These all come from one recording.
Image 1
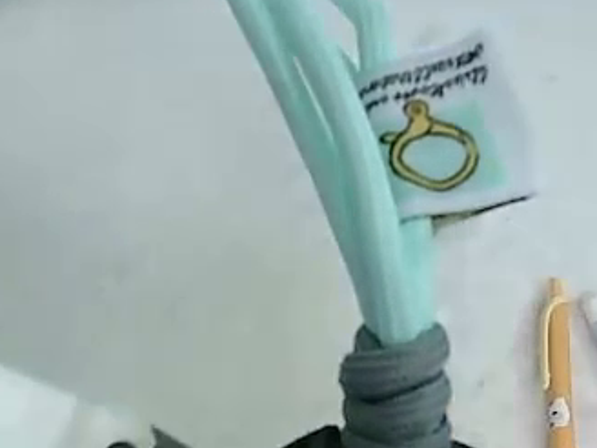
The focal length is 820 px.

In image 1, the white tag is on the right.
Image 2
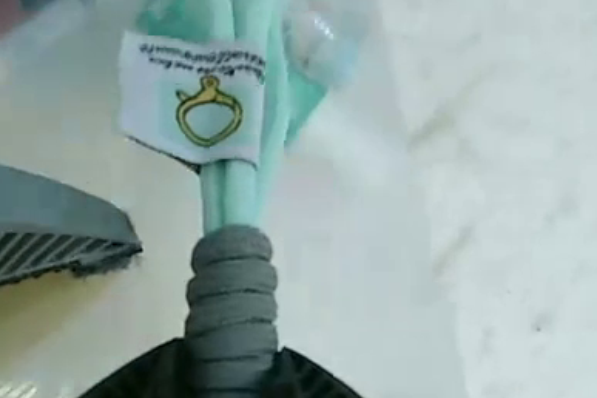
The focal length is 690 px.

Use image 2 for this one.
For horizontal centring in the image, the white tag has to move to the right.
